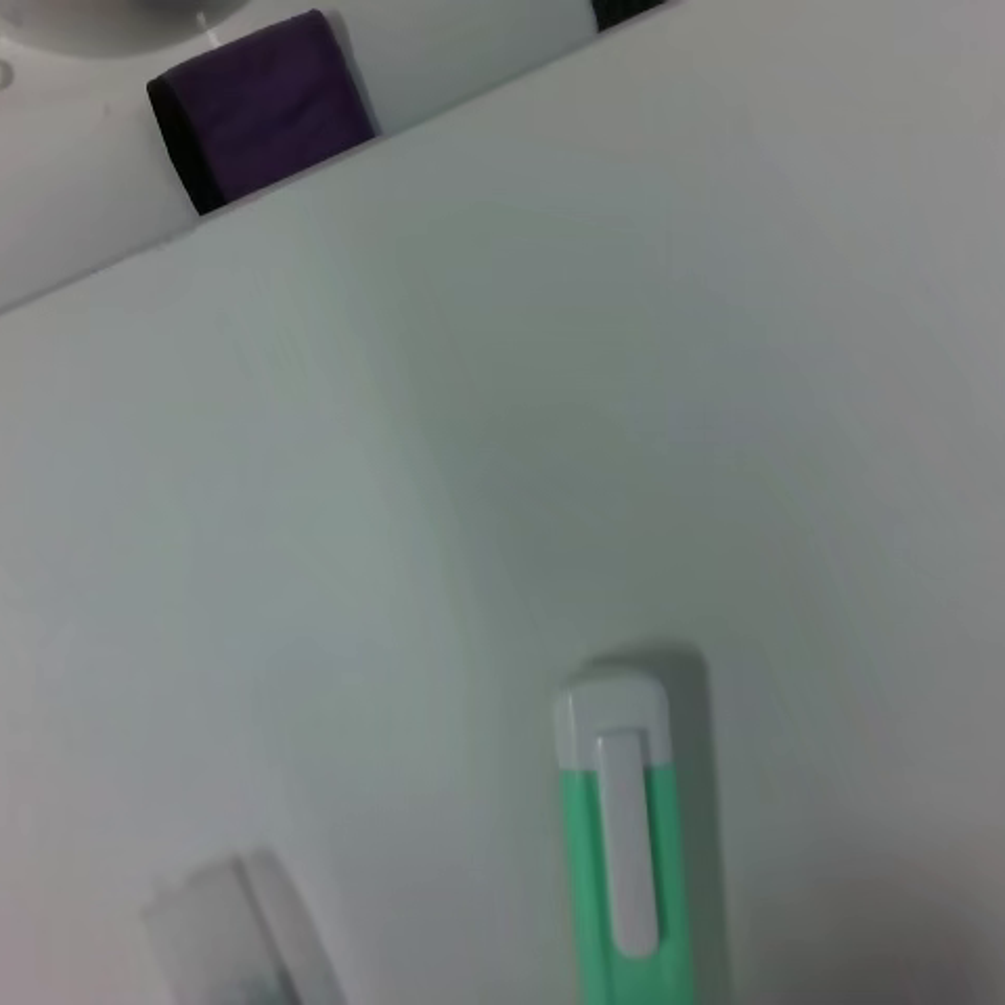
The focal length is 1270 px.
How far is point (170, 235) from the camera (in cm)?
19.6
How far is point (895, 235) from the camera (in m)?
0.19
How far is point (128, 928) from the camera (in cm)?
20.0
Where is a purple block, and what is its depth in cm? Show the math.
Position in the image: (264, 105)
Edges: (169, 149), (349, 71)
Size in the image = √((349 − 169)² + (149 − 71)²) = 196 px
True size ≈ 11.1 cm
Depth = focal length × true size / size in the image = 1270 × 11.1 / 196 = 71.9 cm
